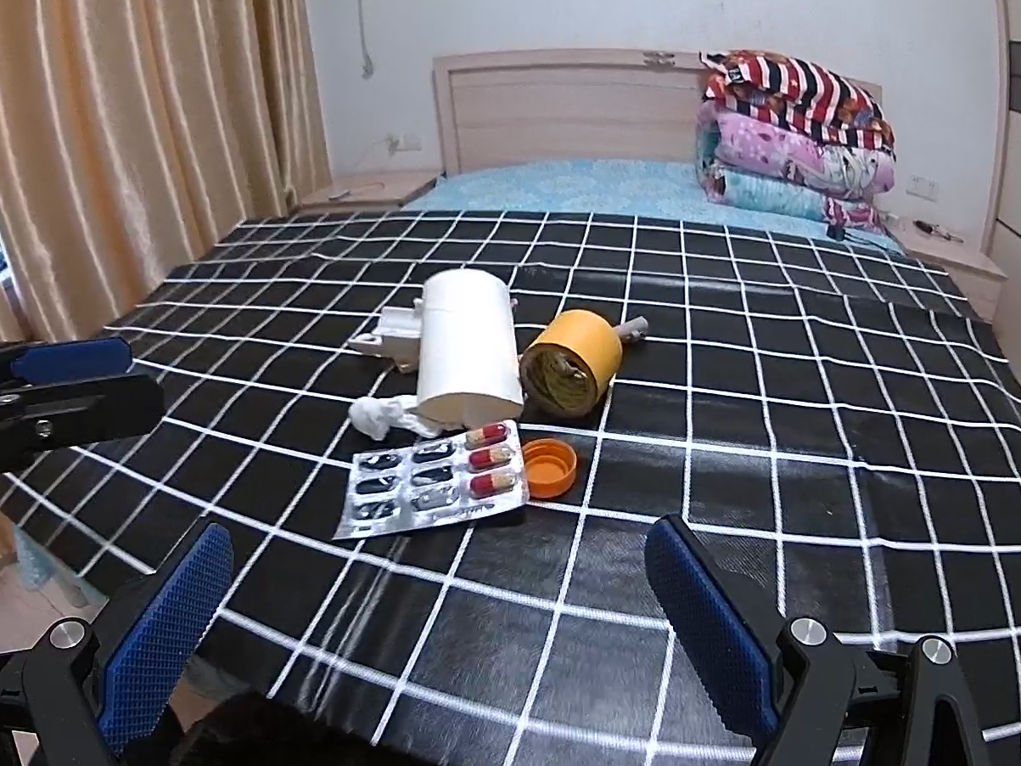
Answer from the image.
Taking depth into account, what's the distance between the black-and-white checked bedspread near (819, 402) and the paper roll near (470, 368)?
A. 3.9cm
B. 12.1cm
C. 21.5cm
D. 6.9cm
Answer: C
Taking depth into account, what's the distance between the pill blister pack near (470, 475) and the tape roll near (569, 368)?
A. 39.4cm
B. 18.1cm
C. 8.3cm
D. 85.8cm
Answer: C
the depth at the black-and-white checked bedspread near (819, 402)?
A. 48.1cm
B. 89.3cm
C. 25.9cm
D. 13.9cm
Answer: C
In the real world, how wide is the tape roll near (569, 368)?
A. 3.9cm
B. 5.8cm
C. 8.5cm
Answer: B
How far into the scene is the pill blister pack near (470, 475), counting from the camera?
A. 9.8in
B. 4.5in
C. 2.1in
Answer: A
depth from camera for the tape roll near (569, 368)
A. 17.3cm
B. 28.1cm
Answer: B
